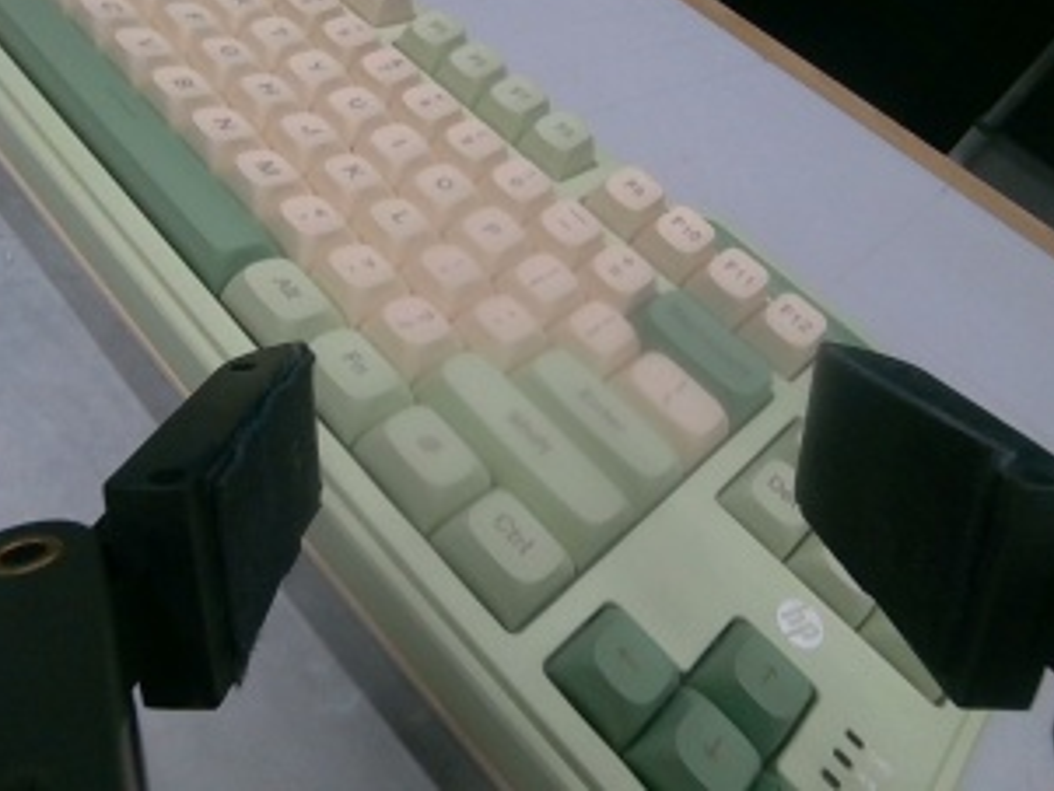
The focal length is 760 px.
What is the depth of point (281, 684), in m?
0.138
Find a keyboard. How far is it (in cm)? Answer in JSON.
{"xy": [292, 159], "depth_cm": 19.5}
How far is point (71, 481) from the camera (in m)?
0.150
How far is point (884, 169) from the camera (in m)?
0.373
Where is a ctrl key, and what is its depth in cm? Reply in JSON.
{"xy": [498, 547], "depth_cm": 13.7}
